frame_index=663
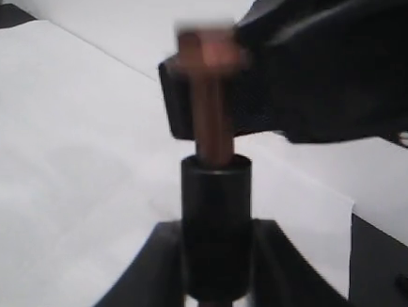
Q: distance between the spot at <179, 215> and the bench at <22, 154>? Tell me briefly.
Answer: About 18.3 cm apart.
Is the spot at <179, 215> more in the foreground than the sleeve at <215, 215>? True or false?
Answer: false
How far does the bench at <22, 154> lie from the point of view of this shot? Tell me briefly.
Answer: Roughly 50.4 cm.
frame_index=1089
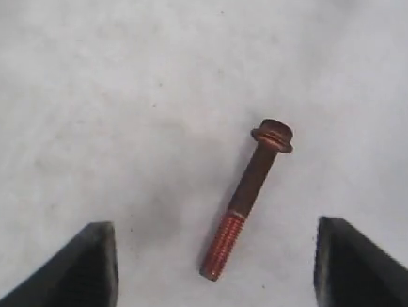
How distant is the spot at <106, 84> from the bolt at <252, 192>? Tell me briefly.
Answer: Roughly 8.5 cm.
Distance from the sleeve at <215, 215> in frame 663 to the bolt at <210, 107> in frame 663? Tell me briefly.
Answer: About 2.5 cm apart.
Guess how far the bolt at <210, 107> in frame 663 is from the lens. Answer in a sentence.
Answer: The bolt at <210, 107> in frame 663 sits about 10.7 cm away.
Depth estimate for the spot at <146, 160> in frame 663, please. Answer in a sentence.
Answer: It's roughly 58.8 cm from the lens.
